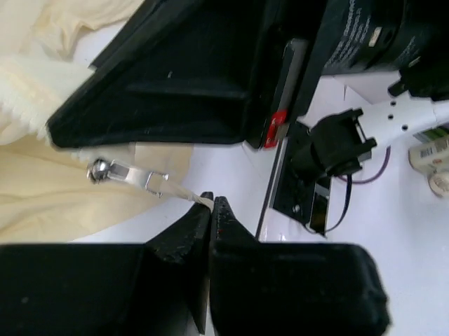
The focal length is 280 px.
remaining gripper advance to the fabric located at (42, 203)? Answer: 84 millimetres
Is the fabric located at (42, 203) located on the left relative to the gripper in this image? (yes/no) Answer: yes
